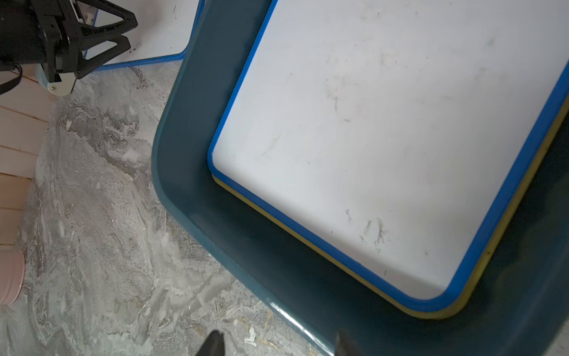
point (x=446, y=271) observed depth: 5.6 inches
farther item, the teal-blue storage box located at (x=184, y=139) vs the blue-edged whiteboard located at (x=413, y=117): the teal-blue storage box
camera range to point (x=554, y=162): 5.3 inches
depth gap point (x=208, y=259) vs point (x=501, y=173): 5.0 inches
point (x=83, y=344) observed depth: 13.7 inches
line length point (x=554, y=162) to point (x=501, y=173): 0.9 inches
